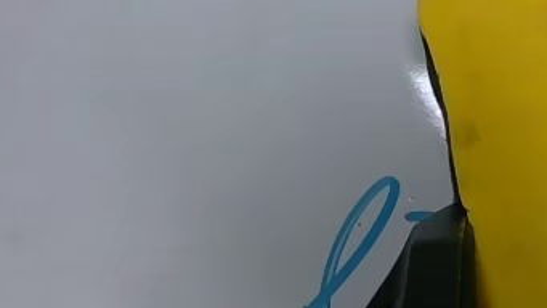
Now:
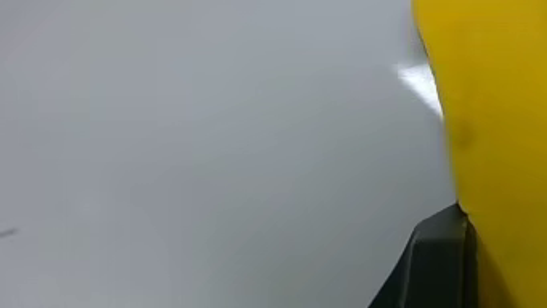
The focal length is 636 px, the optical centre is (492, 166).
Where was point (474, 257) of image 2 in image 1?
on the gripper
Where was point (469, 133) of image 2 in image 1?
moved
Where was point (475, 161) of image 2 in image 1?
moved
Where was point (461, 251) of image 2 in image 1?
on the gripper
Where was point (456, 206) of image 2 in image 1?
on the gripper
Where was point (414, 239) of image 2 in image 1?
on the gripper
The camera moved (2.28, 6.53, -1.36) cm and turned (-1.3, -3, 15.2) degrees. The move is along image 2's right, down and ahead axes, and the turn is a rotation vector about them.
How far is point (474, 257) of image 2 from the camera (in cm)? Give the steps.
Match in image 1: it moves with the camera, so can't triangulate
Depth ~ 8.7 cm
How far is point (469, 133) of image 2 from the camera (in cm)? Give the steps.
Match in image 1: it moved, so can't triangulate
Depth ~ 9.6 cm
